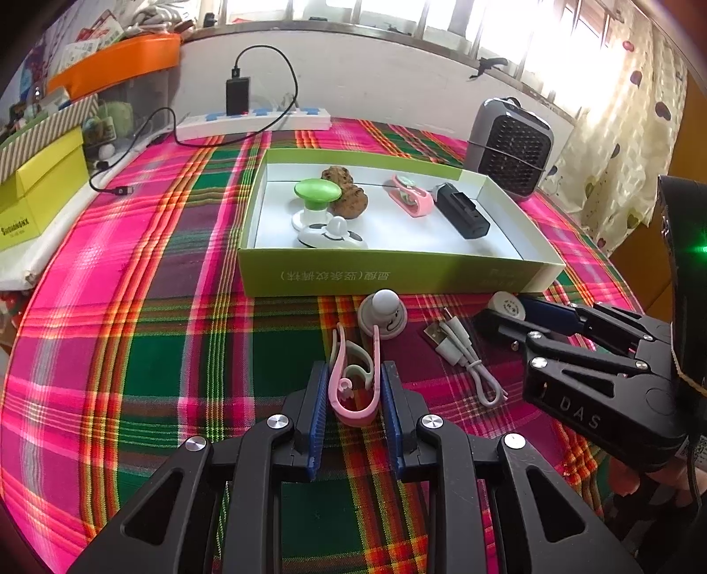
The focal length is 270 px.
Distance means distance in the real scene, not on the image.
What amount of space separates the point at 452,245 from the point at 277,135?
0.992 feet

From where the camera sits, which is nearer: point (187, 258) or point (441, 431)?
point (441, 431)

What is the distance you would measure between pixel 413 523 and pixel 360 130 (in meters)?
0.504

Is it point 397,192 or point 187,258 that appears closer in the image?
point 187,258

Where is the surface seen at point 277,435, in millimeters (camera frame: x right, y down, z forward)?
(-22, 39, 71)

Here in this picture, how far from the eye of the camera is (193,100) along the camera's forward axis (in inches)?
15.49

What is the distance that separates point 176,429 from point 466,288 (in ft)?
0.616

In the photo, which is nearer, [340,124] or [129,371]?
[129,371]

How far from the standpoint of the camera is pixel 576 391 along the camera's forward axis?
7.0 cm

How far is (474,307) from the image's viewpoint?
173mm

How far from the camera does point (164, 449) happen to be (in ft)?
0.287

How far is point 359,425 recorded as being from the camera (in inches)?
4.13

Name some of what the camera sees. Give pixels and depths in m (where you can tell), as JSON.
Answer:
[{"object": "yellow box", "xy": [40, 194]}, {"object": "pink clip", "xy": [356, 384]}, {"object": "white power strip", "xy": [254, 119], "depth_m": 0.329}, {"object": "white knob disc", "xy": [382, 311], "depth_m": 0.123}, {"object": "white USB cable", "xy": [464, 353]}, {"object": "green-walled box", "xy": [398, 274], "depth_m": 0.150}]

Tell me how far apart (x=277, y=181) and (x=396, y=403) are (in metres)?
0.225

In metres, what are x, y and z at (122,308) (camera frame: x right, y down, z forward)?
(-0.145, 0.005, 0.126)

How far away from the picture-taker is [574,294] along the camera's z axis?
213 mm

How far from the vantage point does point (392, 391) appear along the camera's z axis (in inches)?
3.72

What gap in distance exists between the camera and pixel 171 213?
189 mm
